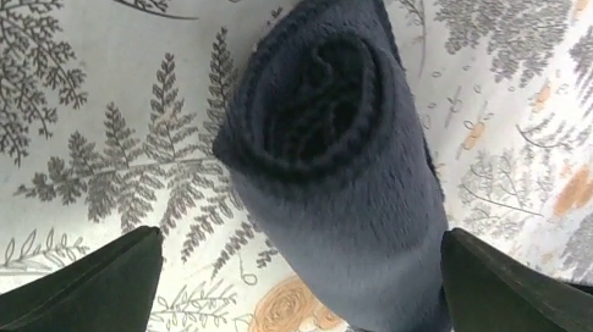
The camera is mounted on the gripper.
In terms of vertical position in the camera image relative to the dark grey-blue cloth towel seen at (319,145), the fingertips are further down.
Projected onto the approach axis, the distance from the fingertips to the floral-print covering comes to 2.2 cm.
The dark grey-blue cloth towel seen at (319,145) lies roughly 2.7 cm from the fingertips.
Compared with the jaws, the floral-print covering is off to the left.
